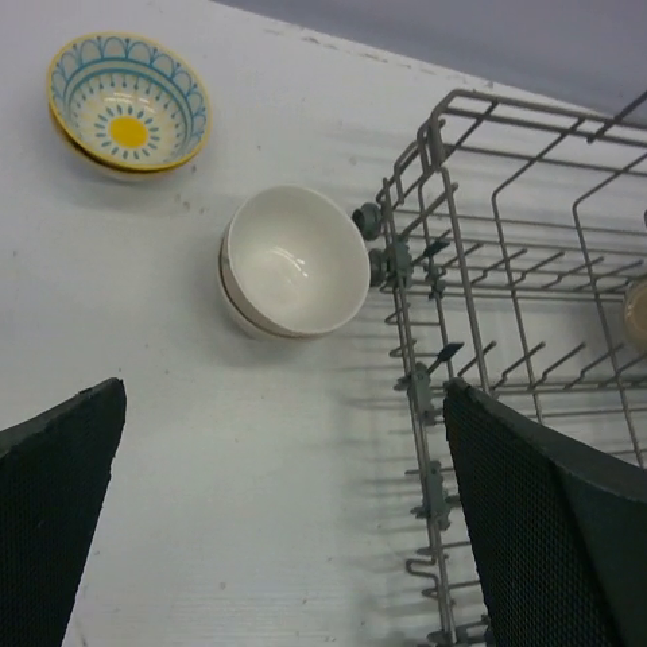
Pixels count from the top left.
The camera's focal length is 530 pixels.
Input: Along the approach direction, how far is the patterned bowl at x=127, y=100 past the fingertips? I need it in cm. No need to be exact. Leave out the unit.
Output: 36
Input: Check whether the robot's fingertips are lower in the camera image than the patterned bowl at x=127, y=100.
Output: yes
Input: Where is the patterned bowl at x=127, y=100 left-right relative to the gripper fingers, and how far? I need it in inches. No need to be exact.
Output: left by 6
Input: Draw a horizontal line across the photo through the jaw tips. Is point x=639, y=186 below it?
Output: no
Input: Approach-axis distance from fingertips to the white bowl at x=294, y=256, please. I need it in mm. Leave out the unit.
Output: 248
